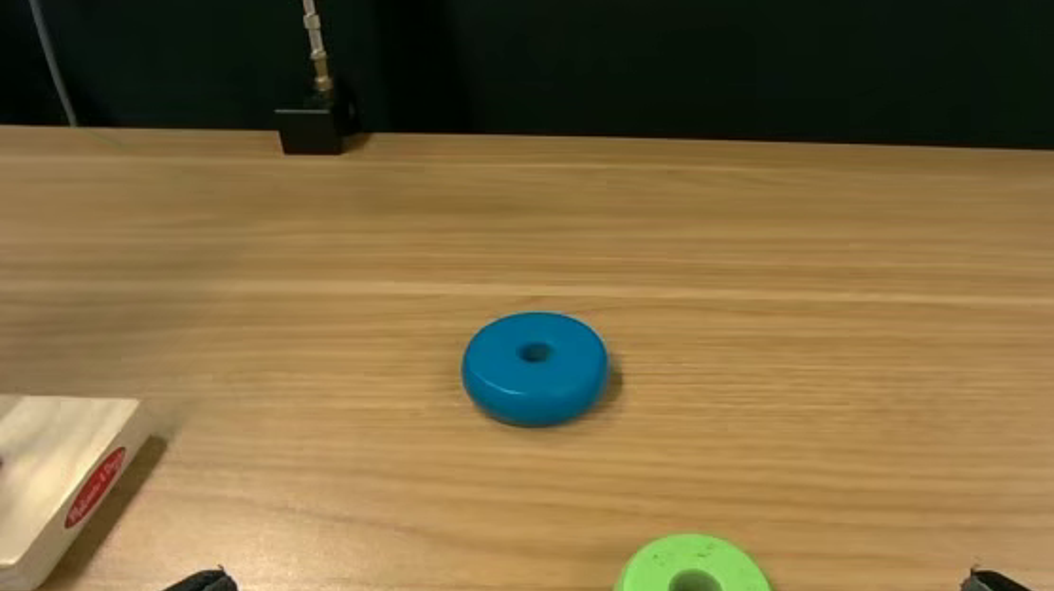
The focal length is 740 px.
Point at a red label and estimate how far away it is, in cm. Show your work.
Location: (107, 472)
Edges: (65, 527), (124, 448)
Apparent span = sqrt((124 - 65)^2 + (527 - 448)^2) = 99 px
Actual span ≈ 3.7 cm
Distance from the camera = focal length * actual span / apparent span = 740 * 3.7 / 99 = 27.7 cm
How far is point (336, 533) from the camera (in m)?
0.280
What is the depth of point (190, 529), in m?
0.280
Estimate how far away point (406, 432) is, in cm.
32.5
